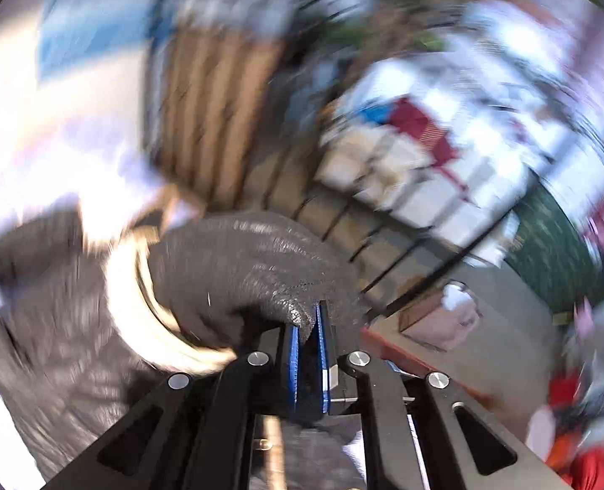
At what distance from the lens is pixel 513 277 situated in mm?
1648

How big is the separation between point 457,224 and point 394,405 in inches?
51.05

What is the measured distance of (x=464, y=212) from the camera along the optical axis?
115.7cm

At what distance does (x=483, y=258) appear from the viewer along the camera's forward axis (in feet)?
3.603

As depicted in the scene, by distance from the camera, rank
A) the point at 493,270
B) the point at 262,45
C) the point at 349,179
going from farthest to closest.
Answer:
1. the point at 493,270
2. the point at 349,179
3. the point at 262,45

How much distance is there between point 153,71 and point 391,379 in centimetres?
111.0

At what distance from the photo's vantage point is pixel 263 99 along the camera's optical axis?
618 millimetres

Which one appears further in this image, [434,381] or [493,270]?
[493,270]

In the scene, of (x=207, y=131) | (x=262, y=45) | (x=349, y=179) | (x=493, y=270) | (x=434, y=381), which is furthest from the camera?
(x=493, y=270)

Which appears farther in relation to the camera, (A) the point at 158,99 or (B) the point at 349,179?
(B) the point at 349,179

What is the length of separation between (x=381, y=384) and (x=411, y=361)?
1119 mm

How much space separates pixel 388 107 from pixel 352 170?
56.0 centimetres

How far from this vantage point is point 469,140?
119.9 cm

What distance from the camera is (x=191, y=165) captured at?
89.7cm

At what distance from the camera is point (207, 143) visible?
2.593ft

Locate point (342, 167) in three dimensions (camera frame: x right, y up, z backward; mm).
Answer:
(175, 337, -1083)

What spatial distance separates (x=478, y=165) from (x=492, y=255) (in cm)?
55.5

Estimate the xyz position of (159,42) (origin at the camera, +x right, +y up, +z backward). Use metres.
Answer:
(-0.521, 0.738, -0.615)

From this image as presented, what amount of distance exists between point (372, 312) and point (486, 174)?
3.717 feet

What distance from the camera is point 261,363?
0.078 m

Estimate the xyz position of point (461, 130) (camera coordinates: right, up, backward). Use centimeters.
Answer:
(92.3, 66.4, -118.9)

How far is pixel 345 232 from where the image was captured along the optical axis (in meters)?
1.272
